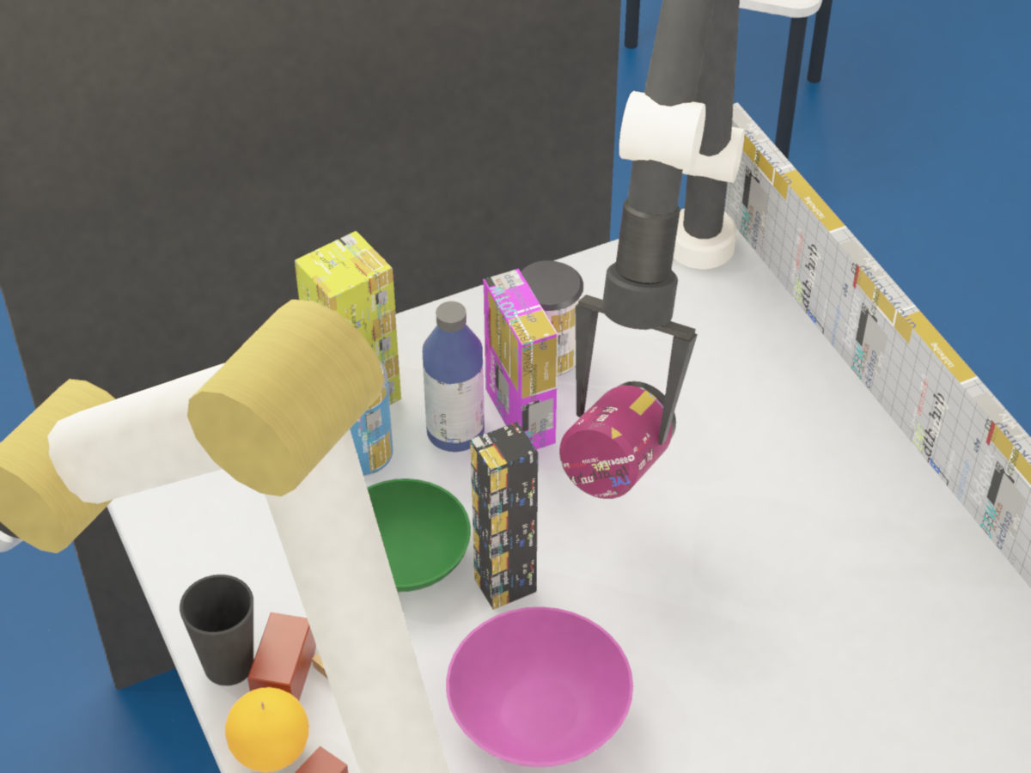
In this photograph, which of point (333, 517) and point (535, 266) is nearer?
point (333, 517)

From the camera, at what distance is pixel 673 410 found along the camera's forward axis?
176.9cm

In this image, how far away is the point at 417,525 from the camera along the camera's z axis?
6.218ft

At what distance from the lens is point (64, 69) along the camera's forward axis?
2038 mm

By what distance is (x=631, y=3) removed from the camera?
3788 millimetres

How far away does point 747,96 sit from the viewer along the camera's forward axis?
12.367 ft

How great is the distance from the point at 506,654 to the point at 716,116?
611 millimetres

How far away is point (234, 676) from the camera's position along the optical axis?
5.781 ft

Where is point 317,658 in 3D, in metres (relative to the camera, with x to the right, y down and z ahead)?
(-0.186, 0.255, 1.777)

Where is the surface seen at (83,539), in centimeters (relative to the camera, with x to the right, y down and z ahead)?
(-58.6, 20.8, 257.0)

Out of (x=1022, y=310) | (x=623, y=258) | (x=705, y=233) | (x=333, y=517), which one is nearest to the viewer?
(x=333, y=517)

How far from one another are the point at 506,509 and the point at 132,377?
835 mm

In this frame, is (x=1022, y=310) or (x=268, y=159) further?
(x=1022, y=310)

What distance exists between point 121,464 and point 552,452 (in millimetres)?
824

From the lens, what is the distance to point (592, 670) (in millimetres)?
1764

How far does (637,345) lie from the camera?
6.784 ft

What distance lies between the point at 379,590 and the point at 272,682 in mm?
538
